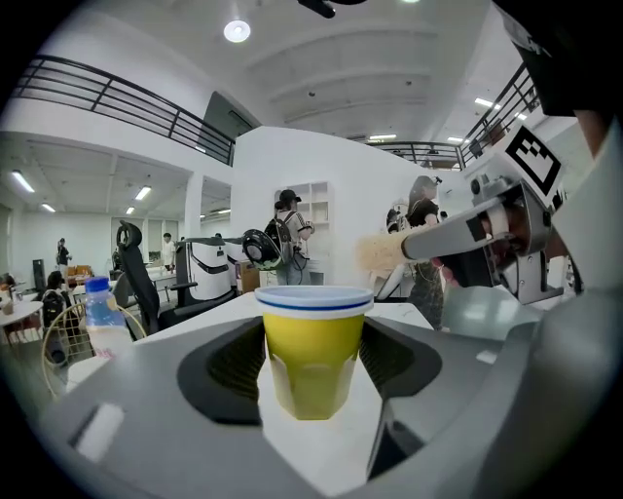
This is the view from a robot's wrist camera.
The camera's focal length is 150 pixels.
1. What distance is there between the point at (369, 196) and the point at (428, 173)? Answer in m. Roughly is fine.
1.1m
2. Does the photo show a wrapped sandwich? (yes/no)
no
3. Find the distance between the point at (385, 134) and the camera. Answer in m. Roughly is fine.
5.5m
